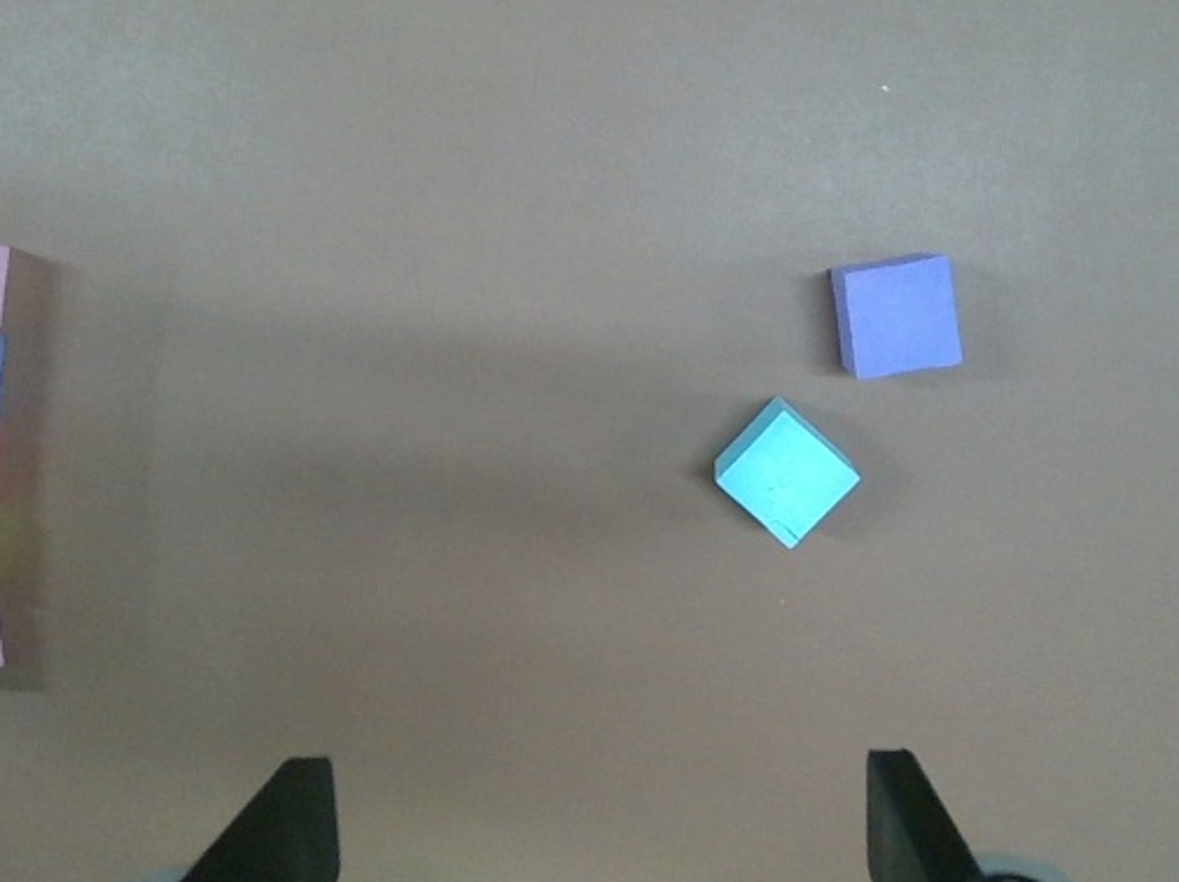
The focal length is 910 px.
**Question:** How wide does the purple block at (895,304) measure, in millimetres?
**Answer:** approx. 64 millimetres

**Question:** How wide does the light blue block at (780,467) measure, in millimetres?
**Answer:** approx. 67 millimetres

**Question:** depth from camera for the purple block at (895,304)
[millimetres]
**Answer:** approx. 500 millimetres

